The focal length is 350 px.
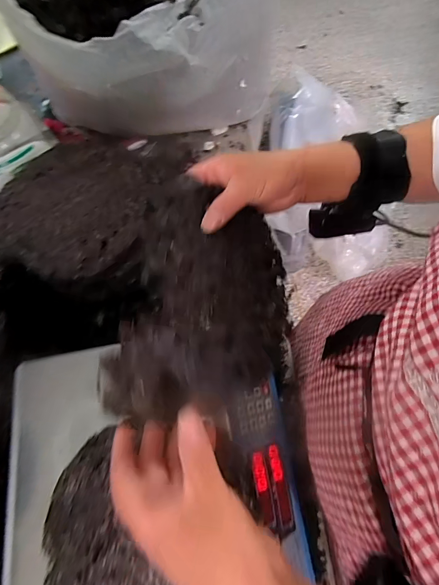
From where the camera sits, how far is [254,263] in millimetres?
316

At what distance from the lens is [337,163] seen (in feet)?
1.000

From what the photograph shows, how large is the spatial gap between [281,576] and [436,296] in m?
0.183

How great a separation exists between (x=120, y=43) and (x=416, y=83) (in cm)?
193.6

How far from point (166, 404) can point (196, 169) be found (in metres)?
0.194

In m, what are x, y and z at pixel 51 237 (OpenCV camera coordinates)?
(-0.224, -0.082, 0.473)

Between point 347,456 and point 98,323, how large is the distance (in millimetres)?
451

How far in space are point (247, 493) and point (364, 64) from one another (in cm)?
213.3

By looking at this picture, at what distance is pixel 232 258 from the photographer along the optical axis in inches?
12.17

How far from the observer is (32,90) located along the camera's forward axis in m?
0.839

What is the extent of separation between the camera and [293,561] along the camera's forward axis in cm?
43.6

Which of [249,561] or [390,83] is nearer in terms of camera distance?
[249,561]

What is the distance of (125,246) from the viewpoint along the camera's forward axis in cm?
47.3

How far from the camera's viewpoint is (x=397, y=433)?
226 millimetres

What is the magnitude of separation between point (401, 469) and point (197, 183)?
0.256m

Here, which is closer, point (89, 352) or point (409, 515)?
point (409, 515)

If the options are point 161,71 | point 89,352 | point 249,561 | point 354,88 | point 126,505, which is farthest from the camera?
point 354,88

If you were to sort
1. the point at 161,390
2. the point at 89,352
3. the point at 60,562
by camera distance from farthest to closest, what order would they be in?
the point at 89,352
the point at 60,562
the point at 161,390

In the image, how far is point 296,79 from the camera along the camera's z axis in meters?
1.240

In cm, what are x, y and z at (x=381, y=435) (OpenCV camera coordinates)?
(11.6, 9.6, 25.7)

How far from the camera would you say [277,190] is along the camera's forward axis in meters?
0.304

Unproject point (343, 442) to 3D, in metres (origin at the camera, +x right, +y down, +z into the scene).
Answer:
(0.111, 0.125, 0.324)
